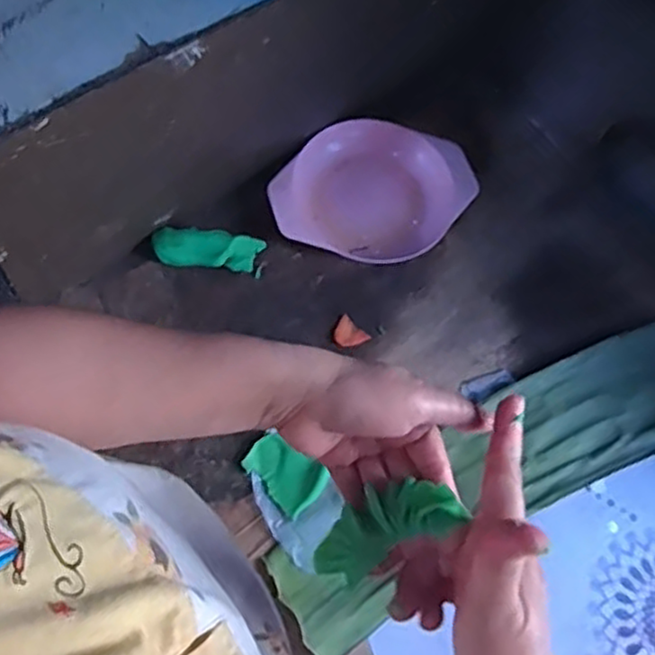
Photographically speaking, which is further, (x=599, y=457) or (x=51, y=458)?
(x=599, y=457)

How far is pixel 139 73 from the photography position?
391 mm

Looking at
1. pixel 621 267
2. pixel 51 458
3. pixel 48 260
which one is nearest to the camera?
pixel 51 458

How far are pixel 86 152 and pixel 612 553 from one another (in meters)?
0.501

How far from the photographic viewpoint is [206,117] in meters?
0.486

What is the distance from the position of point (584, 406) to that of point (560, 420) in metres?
0.025

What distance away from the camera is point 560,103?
69.3cm

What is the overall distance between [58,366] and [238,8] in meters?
0.251

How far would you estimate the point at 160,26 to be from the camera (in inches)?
15.79

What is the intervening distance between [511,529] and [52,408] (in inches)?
8.74

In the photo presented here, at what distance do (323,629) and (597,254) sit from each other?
41.4 cm

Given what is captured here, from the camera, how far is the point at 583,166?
2.248ft

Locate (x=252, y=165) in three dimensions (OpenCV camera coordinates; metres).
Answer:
(-0.071, -0.150, 0.615)

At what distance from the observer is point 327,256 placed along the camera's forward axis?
63.8cm

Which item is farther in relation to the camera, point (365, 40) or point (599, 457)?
point (599, 457)

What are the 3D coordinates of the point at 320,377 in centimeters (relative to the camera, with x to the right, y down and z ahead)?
(-0.6, 2.4, 36.5)

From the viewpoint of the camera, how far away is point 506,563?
32.2cm

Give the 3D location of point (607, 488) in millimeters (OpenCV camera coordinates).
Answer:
(216, 123, 613)

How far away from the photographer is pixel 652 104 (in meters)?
0.656

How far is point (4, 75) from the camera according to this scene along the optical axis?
0.373 metres

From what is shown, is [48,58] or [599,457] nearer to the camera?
[48,58]

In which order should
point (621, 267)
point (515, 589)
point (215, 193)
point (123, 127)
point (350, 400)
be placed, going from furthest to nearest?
point (621, 267), point (215, 193), point (123, 127), point (350, 400), point (515, 589)

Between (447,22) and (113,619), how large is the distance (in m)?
0.549
